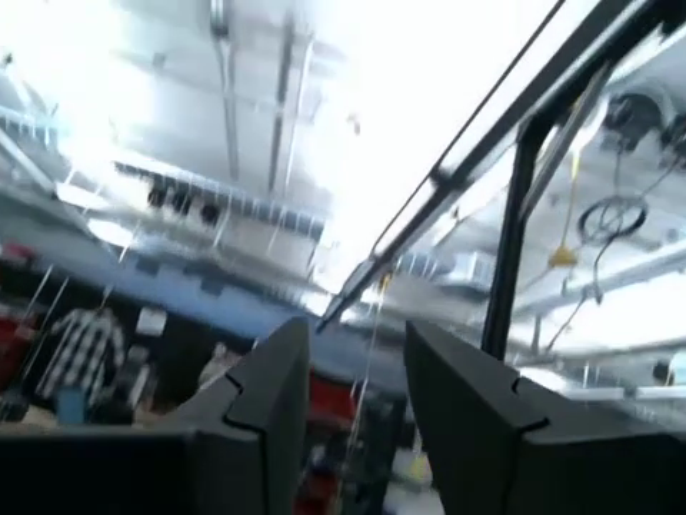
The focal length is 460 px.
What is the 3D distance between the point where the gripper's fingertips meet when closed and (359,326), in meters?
4.88

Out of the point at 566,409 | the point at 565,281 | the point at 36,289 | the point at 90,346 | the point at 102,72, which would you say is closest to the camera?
the point at 566,409

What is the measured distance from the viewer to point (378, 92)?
7.744 feet

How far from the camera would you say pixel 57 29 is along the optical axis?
265.4cm

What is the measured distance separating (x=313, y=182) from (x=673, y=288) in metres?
2.49

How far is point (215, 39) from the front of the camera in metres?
2.40

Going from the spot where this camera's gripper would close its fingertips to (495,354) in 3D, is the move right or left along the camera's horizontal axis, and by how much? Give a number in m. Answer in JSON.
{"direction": "right", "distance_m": 0.269}

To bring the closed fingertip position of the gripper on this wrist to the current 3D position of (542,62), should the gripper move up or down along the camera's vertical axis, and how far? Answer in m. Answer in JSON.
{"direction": "up", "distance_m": 0.573}

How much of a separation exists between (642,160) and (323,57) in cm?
162.4

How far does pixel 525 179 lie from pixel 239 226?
11.557 feet

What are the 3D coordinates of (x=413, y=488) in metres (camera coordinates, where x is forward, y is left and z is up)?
(3.865, -0.586, -1.927)

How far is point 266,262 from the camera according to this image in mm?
4638

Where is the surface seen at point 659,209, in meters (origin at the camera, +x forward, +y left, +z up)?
(2.556, -1.694, 0.257)

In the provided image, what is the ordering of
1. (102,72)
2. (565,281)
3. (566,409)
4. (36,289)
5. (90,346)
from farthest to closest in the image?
(36,289)
(90,346)
(565,281)
(102,72)
(566,409)

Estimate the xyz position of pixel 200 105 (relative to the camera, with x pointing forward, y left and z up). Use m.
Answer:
(2.925, 0.915, 0.978)

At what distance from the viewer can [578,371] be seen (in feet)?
14.97

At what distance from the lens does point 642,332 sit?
372.1 centimetres

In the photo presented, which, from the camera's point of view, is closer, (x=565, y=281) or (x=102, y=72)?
(x=102, y=72)

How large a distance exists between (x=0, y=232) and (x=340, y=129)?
12.581 feet

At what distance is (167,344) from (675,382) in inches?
183.19

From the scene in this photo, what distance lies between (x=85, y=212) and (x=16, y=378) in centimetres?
175.0

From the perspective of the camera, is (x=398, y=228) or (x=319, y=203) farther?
(x=319, y=203)

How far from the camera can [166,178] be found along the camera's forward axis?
153.36 inches

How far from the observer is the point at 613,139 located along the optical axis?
7.337 ft

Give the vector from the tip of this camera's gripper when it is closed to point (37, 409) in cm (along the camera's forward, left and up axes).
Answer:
(186.2, 136.8, -66.0)

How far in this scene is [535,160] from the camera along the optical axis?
110.4 centimetres

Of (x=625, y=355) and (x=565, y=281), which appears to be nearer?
(x=565, y=281)
